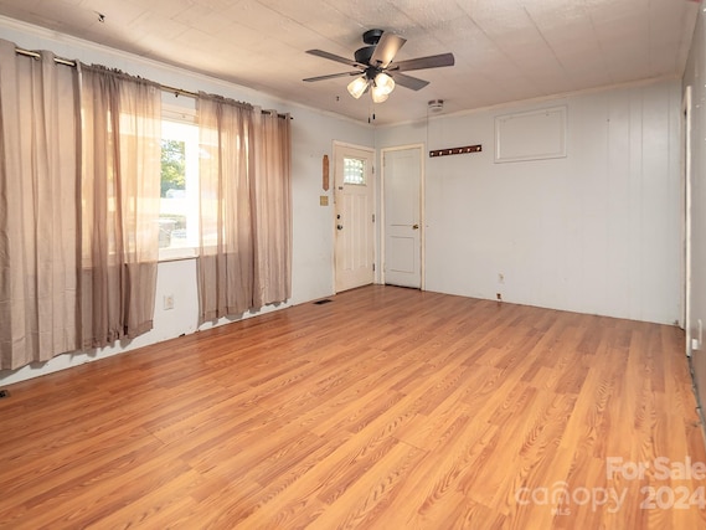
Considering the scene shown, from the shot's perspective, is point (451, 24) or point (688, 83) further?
point (688, 83)

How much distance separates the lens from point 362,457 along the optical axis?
199cm

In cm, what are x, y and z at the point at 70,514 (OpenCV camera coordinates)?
(-117, 103, 158)

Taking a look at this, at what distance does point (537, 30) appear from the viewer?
122 inches

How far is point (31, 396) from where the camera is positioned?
2.60m

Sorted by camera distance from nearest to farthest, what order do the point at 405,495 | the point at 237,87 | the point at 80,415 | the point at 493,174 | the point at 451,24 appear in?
the point at 405,495, the point at 80,415, the point at 451,24, the point at 237,87, the point at 493,174

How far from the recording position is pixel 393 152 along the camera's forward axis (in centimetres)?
633

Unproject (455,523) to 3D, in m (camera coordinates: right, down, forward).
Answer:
(0.40, 1.02, 1.57)

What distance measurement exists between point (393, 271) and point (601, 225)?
115 inches

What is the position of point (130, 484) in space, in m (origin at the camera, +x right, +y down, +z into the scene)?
(-1.02, 1.01, 1.76)

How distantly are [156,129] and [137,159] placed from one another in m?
0.35

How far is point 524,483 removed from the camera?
1798mm

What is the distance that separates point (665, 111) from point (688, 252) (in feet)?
5.91

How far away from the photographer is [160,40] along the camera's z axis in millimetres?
3102

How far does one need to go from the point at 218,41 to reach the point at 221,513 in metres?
3.30

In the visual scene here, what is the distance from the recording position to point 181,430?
2.22 m

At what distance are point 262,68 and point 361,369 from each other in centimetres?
298

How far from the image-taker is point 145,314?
139 inches

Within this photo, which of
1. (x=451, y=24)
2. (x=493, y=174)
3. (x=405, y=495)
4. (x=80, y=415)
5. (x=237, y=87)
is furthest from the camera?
(x=493, y=174)

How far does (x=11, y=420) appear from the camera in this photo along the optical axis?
7.56 feet

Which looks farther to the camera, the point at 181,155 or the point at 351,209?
the point at 351,209

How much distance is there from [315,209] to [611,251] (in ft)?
11.8

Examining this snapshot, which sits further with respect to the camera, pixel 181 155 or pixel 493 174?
pixel 493 174
